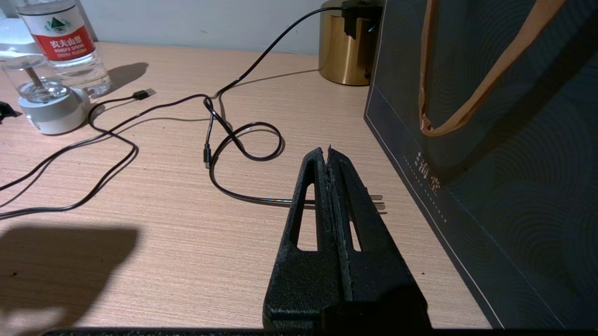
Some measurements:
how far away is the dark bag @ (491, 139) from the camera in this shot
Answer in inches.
Estimated at 8.1 in.
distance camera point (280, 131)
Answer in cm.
It's about 41.0 cm away.
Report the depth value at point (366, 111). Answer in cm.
Approximately 41.7 cm.
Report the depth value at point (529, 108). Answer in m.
It's roughly 0.172 m from the lens.
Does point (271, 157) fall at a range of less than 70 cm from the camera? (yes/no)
yes
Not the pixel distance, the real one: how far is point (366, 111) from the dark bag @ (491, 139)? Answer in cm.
Best guess: 22.4 cm.
